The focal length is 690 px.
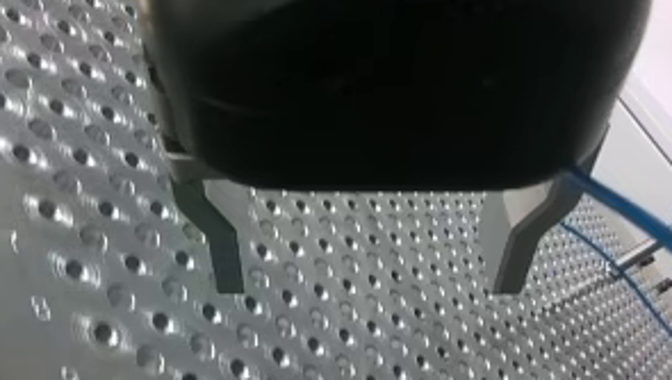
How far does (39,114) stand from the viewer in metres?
0.217

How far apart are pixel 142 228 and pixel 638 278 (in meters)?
0.535

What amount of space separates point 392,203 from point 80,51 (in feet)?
0.573

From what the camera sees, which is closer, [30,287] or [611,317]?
[30,287]

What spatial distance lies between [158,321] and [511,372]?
201 mm

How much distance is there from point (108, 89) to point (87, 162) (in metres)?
0.041

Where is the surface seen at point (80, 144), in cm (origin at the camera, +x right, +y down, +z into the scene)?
(-8.2, -1.5, 22.2)

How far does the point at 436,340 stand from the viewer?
304mm

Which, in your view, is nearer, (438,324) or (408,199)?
(438,324)

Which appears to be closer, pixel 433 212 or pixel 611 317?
pixel 433 212

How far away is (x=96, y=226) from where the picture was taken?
0.671 feet

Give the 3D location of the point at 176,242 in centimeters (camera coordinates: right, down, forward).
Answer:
(-5.2, 1.7, 22.5)

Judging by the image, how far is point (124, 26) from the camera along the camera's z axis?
0.940 ft

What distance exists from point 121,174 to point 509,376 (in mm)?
210

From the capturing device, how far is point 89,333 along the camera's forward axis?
178 mm

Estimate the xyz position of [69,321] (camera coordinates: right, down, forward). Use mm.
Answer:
(-69, 34, 176)

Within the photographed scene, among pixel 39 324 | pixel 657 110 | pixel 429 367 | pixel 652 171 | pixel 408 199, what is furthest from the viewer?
pixel 657 110

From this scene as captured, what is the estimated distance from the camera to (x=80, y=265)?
7.51 inches

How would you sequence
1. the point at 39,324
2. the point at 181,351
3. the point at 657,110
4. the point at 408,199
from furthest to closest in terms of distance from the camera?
the point at 657,110 → the point at 408,199 → the point at 181,351 → the point at 39,324

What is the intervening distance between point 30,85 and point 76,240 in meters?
0.060

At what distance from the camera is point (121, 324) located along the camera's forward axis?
188 millimetres

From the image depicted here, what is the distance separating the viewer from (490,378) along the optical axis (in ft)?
1.040

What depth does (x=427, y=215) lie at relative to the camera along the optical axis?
0.385m
